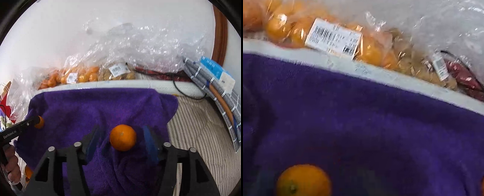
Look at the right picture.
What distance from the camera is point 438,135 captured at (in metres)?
0.243

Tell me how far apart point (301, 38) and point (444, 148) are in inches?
7.68

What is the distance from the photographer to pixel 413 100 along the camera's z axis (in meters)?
0.225

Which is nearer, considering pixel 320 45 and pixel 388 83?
pixel 388 83

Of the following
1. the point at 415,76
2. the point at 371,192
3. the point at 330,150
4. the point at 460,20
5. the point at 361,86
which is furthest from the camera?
the point at 460,20

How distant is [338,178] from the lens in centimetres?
15.7

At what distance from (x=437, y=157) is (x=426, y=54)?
14.2cm

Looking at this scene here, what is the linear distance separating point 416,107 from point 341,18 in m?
0.137

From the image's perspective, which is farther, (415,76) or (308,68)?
(415,76)

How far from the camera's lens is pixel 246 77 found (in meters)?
0.142

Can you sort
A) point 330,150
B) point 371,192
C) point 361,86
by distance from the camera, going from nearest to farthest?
point 371,192, point 330,150, point 361,86

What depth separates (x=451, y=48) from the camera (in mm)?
323

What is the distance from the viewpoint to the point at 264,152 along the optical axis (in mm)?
144

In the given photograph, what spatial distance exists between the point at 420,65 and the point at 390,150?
138 millimetres

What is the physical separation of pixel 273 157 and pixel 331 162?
43mm

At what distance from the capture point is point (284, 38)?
9.26 inches

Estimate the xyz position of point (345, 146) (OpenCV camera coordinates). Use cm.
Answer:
(-1.4, 3.9, 18.0)

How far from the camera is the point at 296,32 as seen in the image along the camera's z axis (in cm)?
23.9

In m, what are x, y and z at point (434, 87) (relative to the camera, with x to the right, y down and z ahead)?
(0.085, -0.013, 0.263)

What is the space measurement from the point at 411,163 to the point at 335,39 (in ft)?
0.504

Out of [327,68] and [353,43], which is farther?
[353,43]

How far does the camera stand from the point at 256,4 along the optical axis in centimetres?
23.3

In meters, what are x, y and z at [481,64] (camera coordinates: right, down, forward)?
(0.199, -0.057, 0.341)
